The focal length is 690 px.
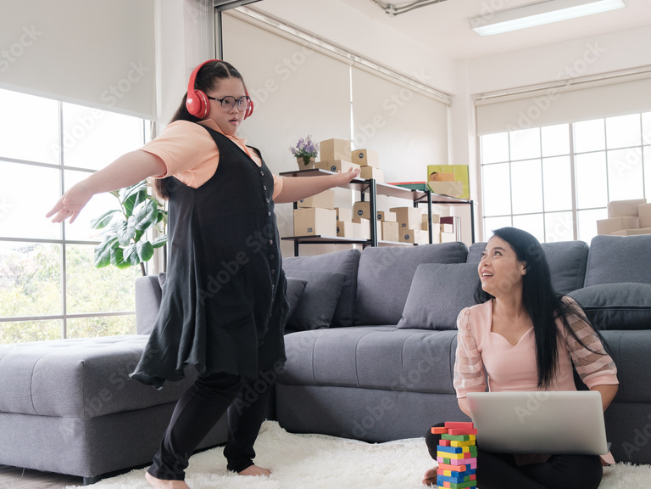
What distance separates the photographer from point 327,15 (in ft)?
19.3

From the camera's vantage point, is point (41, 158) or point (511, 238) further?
point (41, 158)

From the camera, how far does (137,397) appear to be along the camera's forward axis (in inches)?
94.5

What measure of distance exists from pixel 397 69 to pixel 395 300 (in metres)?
4.04

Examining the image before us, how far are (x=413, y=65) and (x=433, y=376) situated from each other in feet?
16.7

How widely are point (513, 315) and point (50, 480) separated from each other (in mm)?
1642

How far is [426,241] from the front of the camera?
6637 mm

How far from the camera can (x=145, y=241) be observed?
4055 millimetres

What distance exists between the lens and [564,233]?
293 inches

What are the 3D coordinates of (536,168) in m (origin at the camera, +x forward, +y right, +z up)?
(7.65, 2.33, 0.83)

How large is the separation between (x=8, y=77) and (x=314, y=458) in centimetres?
268

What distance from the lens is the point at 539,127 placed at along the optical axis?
761cm

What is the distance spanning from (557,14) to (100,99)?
4186mm

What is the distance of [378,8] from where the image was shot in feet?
20.6

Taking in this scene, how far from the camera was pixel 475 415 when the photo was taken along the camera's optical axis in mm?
1870

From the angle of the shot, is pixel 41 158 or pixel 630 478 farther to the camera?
pixel 41 158

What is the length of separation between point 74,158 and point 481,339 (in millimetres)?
3088

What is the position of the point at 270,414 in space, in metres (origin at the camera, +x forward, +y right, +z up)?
(3.06, -0.24, -0.75)

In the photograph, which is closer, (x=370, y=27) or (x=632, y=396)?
(x=632, y=396)

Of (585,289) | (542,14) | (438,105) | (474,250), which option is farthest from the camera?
(438,105)

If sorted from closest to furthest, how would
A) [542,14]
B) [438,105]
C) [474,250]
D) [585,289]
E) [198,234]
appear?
[198,234], [585,289], [474,250], [542,14], [438,105]

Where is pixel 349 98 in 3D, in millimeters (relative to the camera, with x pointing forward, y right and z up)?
(6260, 217, 1308)

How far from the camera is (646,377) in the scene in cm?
221
